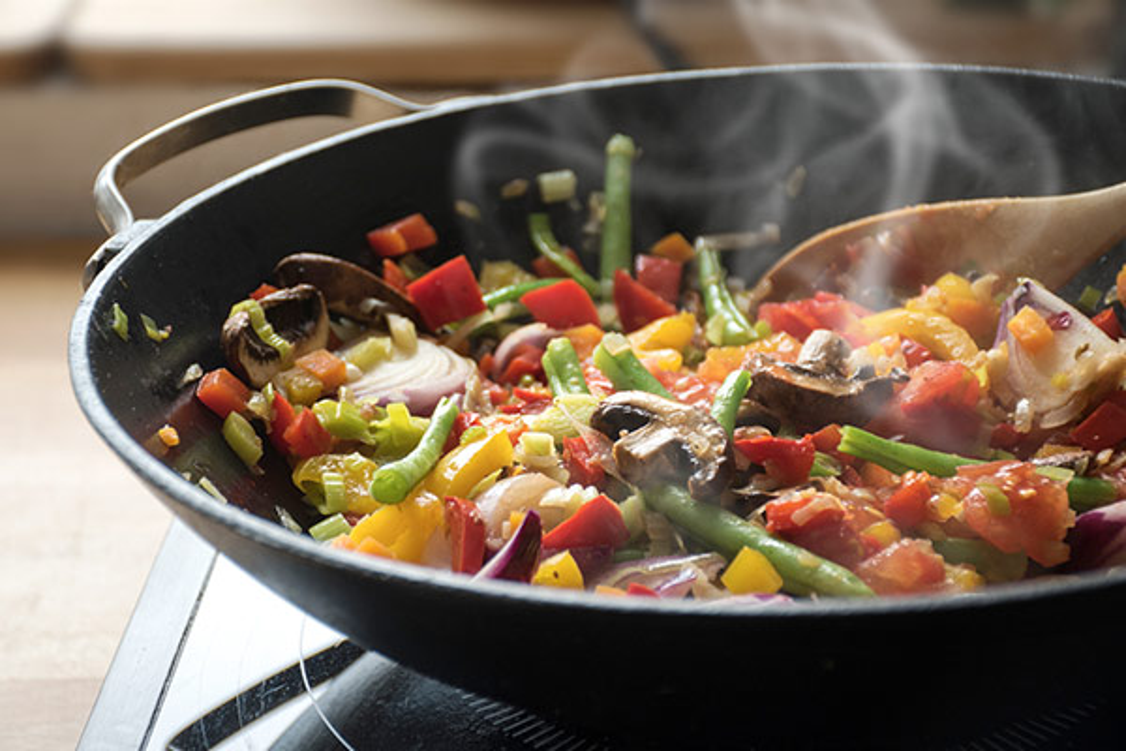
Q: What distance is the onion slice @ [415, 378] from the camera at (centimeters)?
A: Roughly 56.3cm
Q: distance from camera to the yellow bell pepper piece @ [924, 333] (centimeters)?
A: Roughly 56.1cm
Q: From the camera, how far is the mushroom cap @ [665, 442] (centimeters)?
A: Roughly 47.8cm
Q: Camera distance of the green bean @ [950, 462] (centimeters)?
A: Roughly 50.0cm
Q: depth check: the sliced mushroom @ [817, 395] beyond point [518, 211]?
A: No
